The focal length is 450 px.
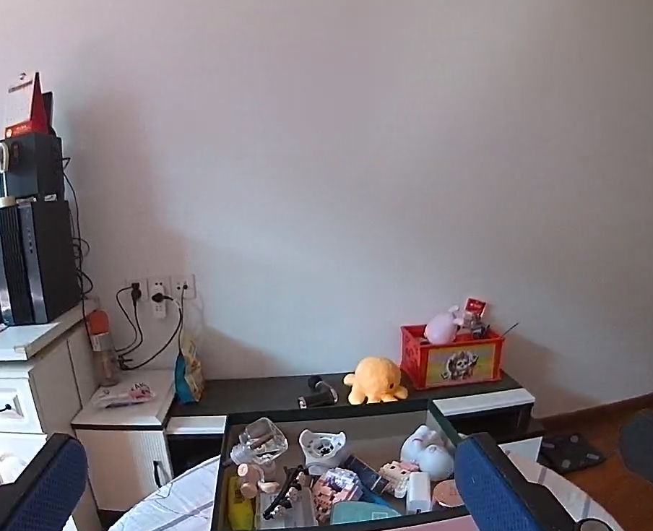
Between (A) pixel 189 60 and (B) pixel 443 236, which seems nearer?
(A) pixel 189 60

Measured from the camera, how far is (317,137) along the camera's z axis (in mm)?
1474

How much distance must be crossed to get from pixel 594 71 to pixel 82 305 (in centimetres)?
227.7

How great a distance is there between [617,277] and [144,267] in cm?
198.7

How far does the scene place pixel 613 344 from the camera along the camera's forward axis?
1.767 meters

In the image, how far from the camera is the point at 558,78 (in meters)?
1.578

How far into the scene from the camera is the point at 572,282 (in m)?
1.686

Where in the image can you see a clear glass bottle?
[263, 438]

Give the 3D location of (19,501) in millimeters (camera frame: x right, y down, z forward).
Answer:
(-61, 47, 65)

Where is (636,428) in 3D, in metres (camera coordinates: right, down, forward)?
(0.094, 0.044, 0.101)

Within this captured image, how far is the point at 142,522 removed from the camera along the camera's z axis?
0.385 meters

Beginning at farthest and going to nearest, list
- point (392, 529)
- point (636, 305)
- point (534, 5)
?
point (636, 305) > point (534, 5) > point (392, 529)

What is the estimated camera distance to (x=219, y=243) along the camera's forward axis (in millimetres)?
1468

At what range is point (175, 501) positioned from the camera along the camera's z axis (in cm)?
42.7

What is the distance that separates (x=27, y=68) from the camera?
4.208 feet

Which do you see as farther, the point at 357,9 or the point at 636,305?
the point at 636,305

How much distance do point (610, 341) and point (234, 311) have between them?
1.692 m

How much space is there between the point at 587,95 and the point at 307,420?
72.76 inches
